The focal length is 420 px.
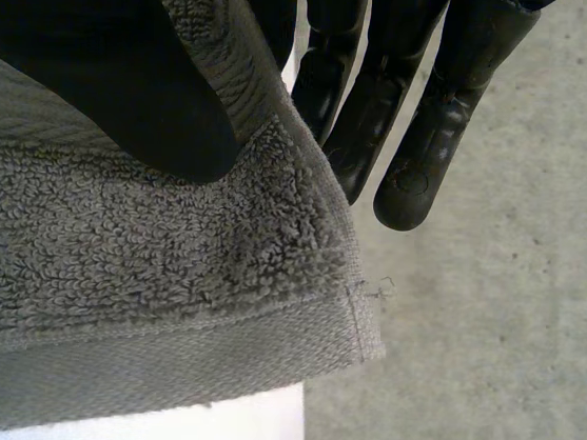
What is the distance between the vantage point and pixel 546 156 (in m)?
0.48

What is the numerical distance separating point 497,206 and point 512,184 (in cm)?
3.0

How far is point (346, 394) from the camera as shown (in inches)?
22.01

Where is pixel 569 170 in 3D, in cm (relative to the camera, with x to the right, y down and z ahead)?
(30.6, -5.6, 47.1)

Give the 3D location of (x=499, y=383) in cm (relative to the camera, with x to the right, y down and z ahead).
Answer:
(24.2, 19.4, 49.8)

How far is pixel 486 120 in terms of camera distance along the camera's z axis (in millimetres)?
497

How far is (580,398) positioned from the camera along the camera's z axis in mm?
471

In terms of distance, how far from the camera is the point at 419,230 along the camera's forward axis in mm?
525

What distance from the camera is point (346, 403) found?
55.9cm

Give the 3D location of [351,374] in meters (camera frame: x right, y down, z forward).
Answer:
(0.077, 0.206, 0.557)

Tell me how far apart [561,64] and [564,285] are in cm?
24.7

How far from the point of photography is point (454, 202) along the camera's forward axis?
1.673 feet

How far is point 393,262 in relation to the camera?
535mm

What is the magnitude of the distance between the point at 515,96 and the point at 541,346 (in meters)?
0.29

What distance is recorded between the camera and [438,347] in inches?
20.44

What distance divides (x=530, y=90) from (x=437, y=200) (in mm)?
160

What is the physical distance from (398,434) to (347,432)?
0.223 ft

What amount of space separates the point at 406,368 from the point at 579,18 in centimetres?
45.0
